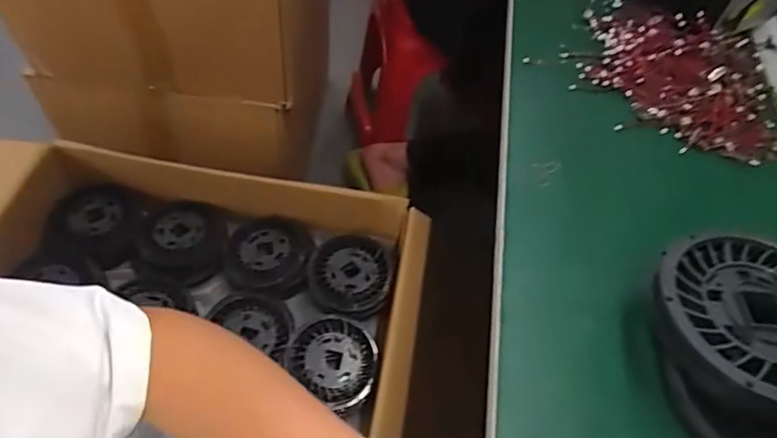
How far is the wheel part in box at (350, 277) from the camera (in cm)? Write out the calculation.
Opposite edges: (307, 275), (393, 275)
True span ≈ 13.7 cm
Span in pixels = 393 - 307 = 86 px
Focal length ≈ 550 px
Depth = focal length * true span / span in pixels = 550 * 13.7 / 86 = 87.6 cm
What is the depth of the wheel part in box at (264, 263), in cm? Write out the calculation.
Opposite edges: (227, 248), (314, 248)
True span ≈ 14.2 cm
Span in pixels = 314 - 227 = 87 px
Depth = focal length * true span / span in pixels = 550 * 14.2 / 87 = 89.8 cm
